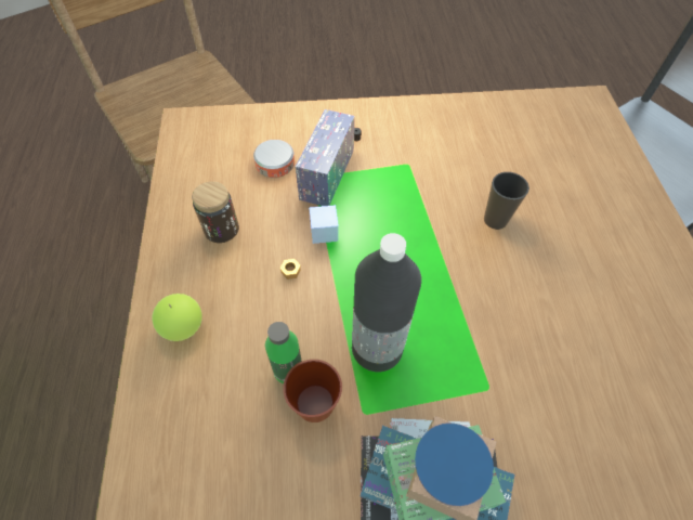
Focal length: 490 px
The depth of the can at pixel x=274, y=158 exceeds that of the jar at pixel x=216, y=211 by 0.151 metres.
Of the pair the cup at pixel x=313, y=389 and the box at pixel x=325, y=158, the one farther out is the box.
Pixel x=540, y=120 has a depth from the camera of 1.149 metres.
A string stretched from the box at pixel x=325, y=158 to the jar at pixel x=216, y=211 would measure 0.229 metres.
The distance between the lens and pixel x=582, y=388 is 0.807 metres.
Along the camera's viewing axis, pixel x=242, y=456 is 0.746 metres out.
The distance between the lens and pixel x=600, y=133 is 1.128 metres.
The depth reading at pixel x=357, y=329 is 0.726 metres.
